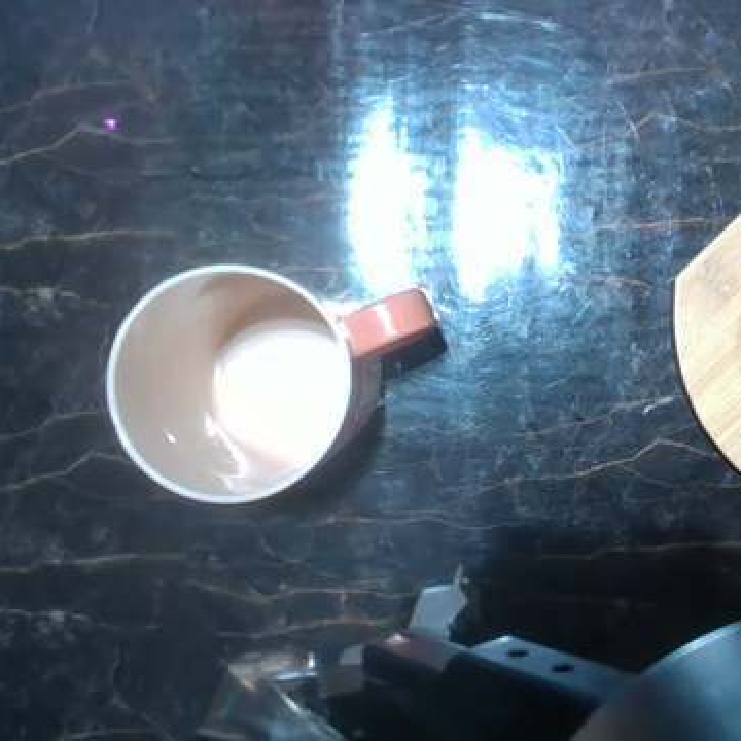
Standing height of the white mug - 3.9 inches
